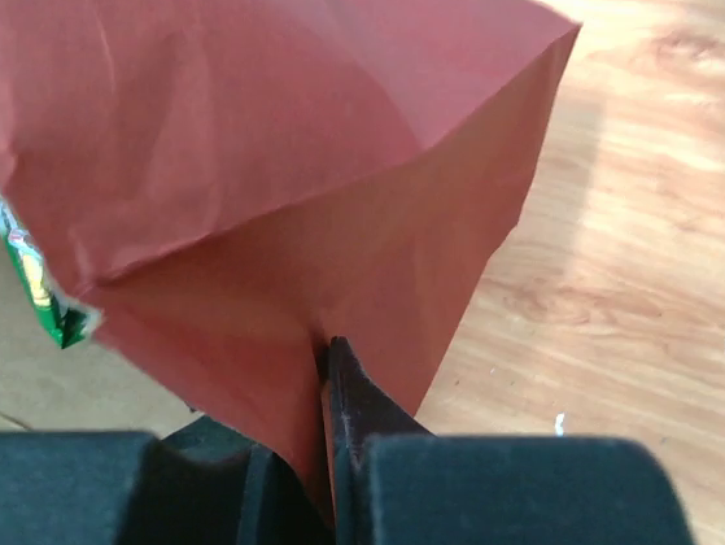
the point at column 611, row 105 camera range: 0.32 meters
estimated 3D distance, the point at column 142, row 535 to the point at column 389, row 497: 0.02 meters
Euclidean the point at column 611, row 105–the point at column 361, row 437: 0.32 meters
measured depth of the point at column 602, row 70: 0.33 meters
